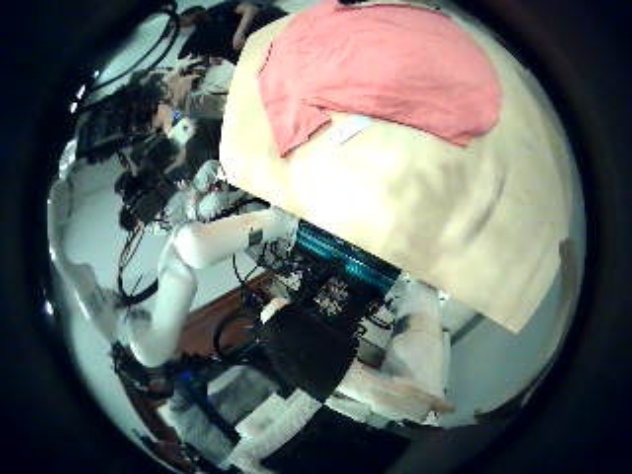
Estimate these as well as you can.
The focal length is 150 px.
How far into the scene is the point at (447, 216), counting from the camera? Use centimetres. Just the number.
20.1
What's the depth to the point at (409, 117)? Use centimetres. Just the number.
17.8
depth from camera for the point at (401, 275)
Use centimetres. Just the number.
31.0
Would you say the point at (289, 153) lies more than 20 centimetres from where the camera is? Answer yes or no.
Yes
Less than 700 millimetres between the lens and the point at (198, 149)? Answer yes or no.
No
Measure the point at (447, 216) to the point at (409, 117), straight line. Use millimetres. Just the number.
182
